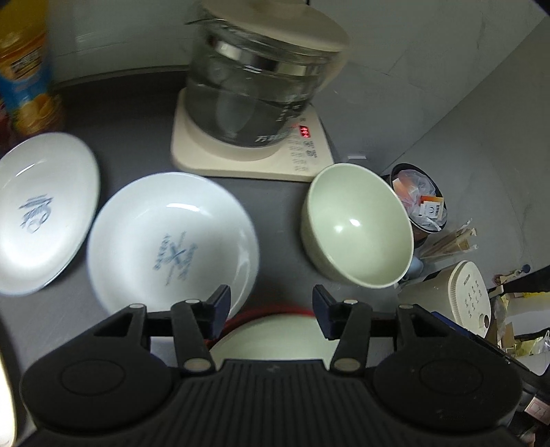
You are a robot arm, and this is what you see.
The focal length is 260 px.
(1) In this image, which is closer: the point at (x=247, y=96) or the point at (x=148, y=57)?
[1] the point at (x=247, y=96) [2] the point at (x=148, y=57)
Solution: [1] the point at (x=247, y=96)
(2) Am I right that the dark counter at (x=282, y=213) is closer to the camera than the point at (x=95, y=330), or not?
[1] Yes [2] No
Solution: [2] No
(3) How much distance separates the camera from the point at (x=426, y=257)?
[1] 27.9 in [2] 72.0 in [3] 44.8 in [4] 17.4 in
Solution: [1] 27.9 in
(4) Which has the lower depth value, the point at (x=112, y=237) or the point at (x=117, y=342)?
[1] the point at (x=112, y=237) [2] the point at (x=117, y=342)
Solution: [2] the point at (x=117, y=342)
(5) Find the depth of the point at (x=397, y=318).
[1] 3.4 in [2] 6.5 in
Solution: [1] 3.4 in
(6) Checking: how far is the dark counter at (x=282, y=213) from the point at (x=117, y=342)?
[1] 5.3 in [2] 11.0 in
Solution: [2] 11.0 in
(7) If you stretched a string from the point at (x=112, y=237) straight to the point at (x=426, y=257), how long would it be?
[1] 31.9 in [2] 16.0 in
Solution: [1] 31.9 in
